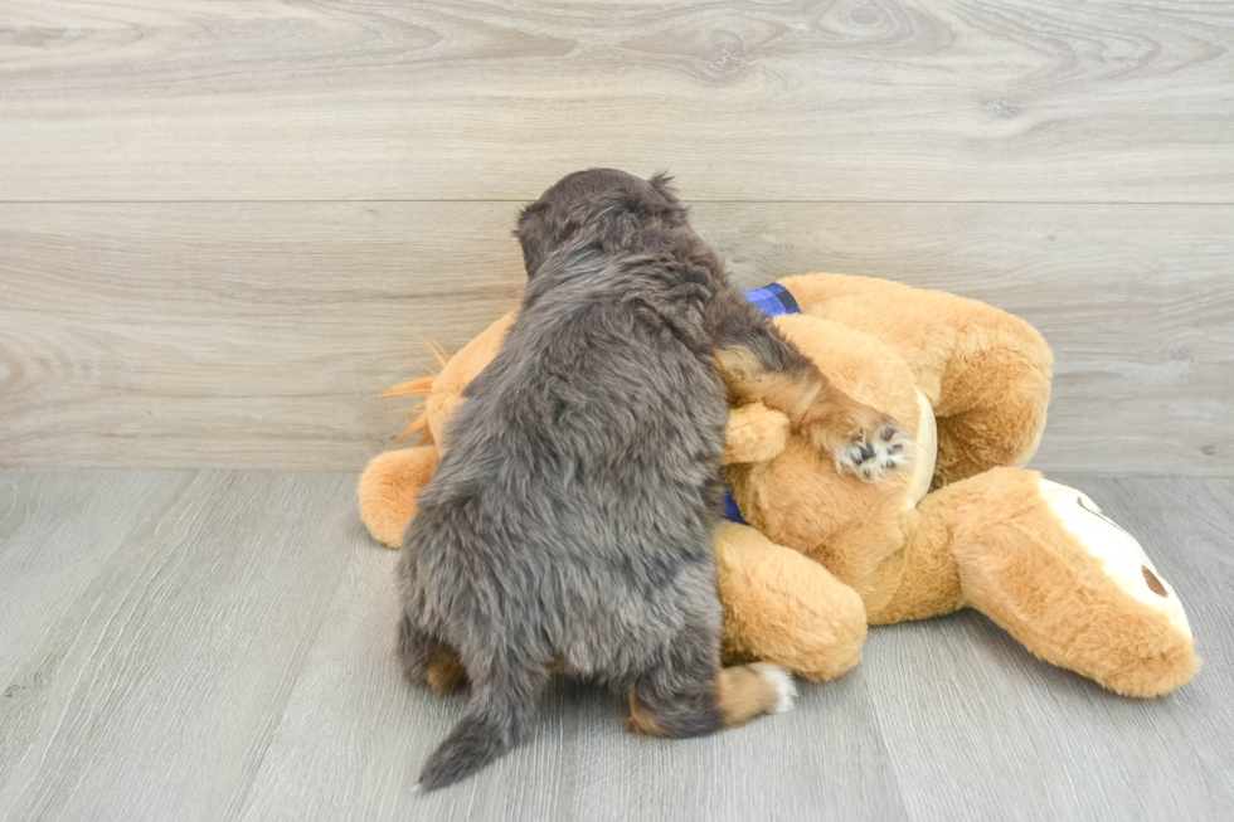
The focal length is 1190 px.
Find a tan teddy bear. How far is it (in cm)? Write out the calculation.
Location: (902, 520)
Endpoints: (398, 388), (1172, 589)
Size in pixels = sqrt((1172 - 398)**2 + (589 - 388)**2) = 800 px
Physical size ~ 46.0 cm
Distance from the camera = focal length * physical size / size in pixels = 1190 * 46.0 / 800 = 68.4 cm
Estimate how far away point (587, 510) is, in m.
0.61
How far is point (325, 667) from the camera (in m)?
0.70
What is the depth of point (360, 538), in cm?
83.5
